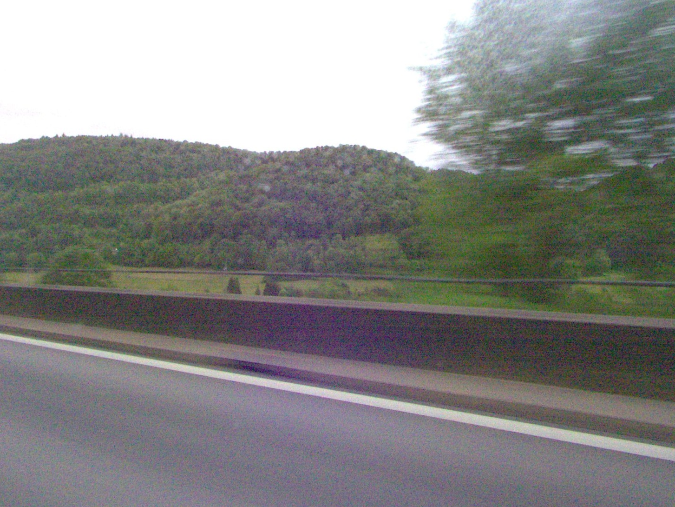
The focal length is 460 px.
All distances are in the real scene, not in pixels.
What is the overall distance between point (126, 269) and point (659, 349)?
8.22m

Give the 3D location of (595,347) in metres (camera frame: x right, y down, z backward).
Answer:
(2.63, 0.92, -4.86)

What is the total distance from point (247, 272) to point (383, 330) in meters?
2.50

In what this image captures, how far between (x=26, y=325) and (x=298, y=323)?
6.27m

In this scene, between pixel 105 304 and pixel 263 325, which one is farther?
pixel 105 304

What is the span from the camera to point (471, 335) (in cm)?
544

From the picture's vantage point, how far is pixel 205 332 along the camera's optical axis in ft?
24.4

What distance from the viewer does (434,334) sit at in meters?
5.63

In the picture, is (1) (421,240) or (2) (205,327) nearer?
(2) (205,327)

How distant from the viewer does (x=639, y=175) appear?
2315 cm

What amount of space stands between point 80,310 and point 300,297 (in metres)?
5.19

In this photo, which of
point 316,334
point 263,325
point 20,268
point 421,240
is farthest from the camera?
point 421,240

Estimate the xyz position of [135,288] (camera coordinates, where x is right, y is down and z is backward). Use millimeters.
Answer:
(-4023, 668, -8815)

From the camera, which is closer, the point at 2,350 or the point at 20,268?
the point at 2,350

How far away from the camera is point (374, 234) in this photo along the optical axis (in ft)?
53.0

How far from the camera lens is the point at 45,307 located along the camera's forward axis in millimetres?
9667

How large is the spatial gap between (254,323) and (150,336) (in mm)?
2223

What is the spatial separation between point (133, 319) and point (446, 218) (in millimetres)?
14752

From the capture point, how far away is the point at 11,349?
7268mm

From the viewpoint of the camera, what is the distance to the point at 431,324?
18.6 ft

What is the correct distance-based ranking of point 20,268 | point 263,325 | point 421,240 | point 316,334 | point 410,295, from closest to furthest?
point 316,334
point 263,325
point 20,268
point 410,295
point 421,240

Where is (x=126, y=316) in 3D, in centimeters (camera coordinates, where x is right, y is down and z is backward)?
(-401, 115, -837)

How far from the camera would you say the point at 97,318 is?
28.8 feet
